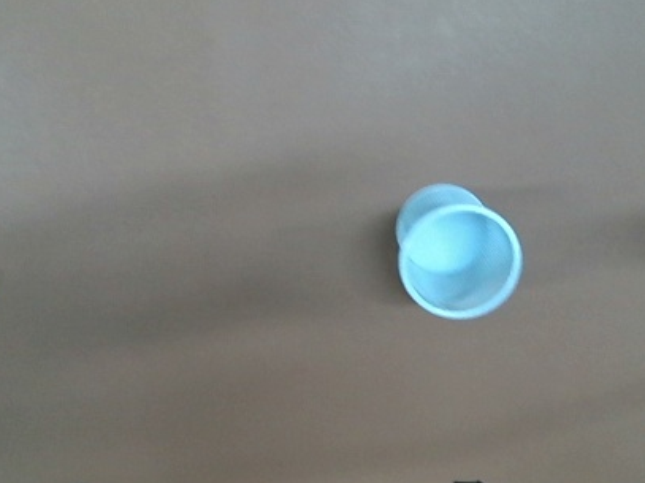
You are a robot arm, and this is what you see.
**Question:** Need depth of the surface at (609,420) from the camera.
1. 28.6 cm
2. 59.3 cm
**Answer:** 2

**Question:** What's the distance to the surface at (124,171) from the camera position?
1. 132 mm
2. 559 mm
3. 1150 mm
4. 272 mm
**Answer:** 2

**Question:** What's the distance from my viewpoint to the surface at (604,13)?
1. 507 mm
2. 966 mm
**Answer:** 1

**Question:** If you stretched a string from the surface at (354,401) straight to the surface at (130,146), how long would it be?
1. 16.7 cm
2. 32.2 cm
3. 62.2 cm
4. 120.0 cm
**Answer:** 2

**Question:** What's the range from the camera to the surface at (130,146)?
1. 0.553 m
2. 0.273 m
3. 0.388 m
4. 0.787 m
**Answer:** 1

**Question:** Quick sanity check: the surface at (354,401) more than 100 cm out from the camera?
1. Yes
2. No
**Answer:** 2

